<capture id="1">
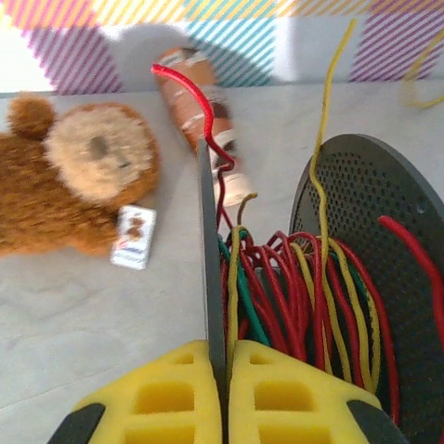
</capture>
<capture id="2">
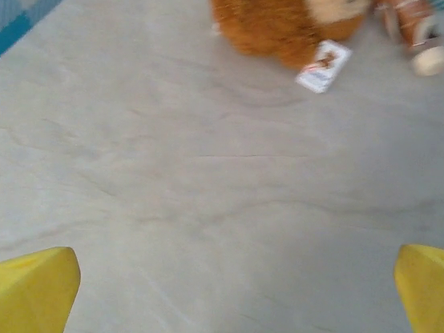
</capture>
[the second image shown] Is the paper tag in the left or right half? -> right
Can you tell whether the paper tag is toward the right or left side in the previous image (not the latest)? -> left
